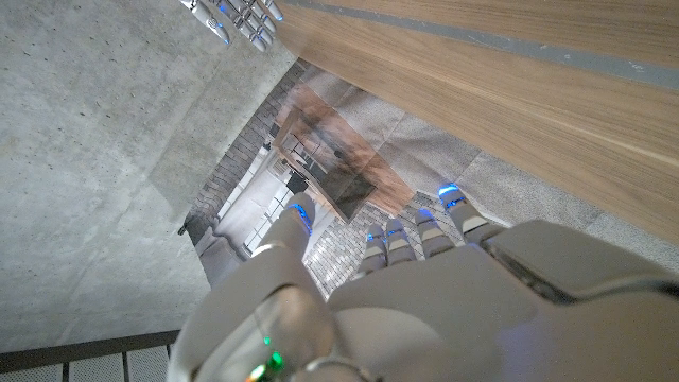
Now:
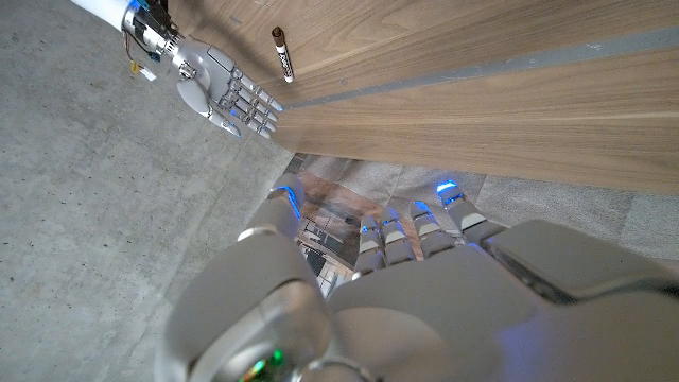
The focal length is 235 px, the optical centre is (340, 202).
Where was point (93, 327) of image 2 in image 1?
[78, 192]
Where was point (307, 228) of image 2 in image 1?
[294, 149]
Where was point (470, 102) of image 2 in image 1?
[489, 75]
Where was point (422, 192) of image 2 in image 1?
[416, 146]
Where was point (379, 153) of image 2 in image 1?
[385, 91]
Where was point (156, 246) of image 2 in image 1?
[138, 127]
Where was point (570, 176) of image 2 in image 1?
[555, 179]
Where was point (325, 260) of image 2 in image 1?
[307, 186]
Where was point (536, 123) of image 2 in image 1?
[545, 121]
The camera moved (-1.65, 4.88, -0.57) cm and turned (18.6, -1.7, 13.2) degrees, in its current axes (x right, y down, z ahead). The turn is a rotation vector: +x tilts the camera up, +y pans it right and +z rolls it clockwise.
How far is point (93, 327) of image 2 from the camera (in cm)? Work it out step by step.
Same point in image 1: (78, 192)
Lens distortion: small, but non-square pixels can throw off triangulation
Estimated depth ≈ 75.1 cm
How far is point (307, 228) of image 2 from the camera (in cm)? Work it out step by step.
Same point in image 1: (294, 149)
Lens distortion: small
Corrected for the turn = (294, 149) rotated by (-18.6, 1.7, -13.2) degrees = (300, 237)
Shift in y = 237 - 228 = 9 px, too small to triangulate
Estimated depth ≈ 80.8 cm
